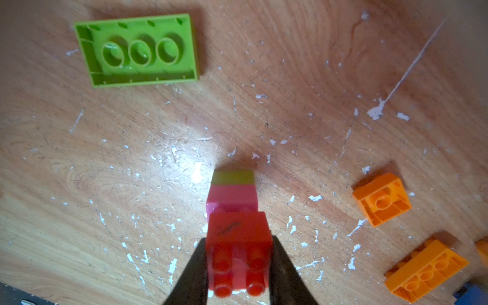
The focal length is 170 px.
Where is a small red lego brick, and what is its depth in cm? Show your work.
Location: (239, 238)
Edge pixels: (206, 254), (270, 253)
Span in the image = sqrt((270 - 206)**2 + (254 - 253)**2) = 64 px
Real span ~ 3.0 cm
Distance = focal length * real span / span in the image = 170 * 3.0 / 64 = 8.0 cm
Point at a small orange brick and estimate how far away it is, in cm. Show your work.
Location: (382, 198)
Edge pixels: (373, 180), (392, 218)
Span in the image = sqrt((392 - 373)**2 + (218 - 180)**2) = 42 px
Real span ~ 3.4 cm
Distance = focal length * real span / span in the image = 170 * 3.4 / 42 = 13.8 cm
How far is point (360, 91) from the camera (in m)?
0.119
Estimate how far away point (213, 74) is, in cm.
11.5
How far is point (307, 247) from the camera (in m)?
0.167
